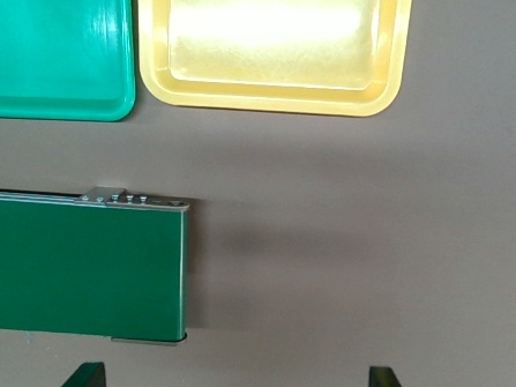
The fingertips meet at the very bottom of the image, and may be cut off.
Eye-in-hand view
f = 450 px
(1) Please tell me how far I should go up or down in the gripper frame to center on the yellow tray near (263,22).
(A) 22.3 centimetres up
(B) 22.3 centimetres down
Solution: A
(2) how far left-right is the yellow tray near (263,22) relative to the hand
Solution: 0.7 centimetres to the right.
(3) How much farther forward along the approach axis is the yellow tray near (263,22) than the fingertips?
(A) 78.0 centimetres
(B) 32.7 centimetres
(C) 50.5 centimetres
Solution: B
